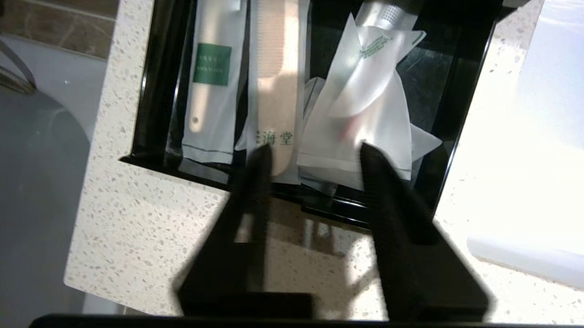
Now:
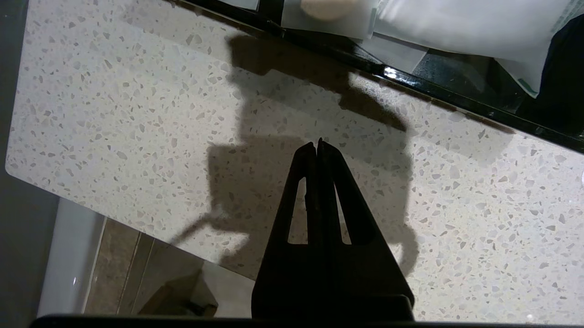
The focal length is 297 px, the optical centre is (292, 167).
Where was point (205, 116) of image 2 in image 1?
[204, 230]
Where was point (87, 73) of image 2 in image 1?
[123, 208]
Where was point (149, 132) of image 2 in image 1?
[167, 245]
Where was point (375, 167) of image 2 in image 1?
[326, 254]
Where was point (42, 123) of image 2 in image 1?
[92, 245]
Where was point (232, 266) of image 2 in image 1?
out of view
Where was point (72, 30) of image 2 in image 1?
[114, 182]
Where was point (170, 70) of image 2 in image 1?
[179, 202]
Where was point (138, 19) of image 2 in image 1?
[156, 172]
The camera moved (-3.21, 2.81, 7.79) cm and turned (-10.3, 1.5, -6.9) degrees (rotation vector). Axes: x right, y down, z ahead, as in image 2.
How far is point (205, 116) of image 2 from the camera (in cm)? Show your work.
Same point in image 1: (204, 230)
Lens distortion: small
Without the rotation = (204, 230) rotated by (10.3, -1.5, 6.9) degrees = (193, 165)
Parallax in y = 165 - 116 = 49 px
Pixels from centre = 165 - 167 = -2 px
Depth = (focal length · move down - pixels from centre · move ahead) / parallax = (297 · 2.81 - (-2) · 7.79) / 49 = (834.57 - (-15.58)) / 49 = 850.15 / 49 = 17.3 cm
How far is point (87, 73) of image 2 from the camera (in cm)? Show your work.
Same point in image 1: (123, 208)
Lens distortion: small
Without the rotation = (123, 208) rotated by (10.3, -1.5, 6.9) degrees = (112, 133)
Parallax in y = 133 - 73 = 60 px
Pixels from centre = 133 - 167 = -34 px
Depth = (focal length · move down - pixels from centre · move ahead) / parallax = (297 · 2.81 - (-34) · 7.79) / 60 = (834.57 - (-264.86)) / 60 = 1099.43 / 60 = 18.3 cm
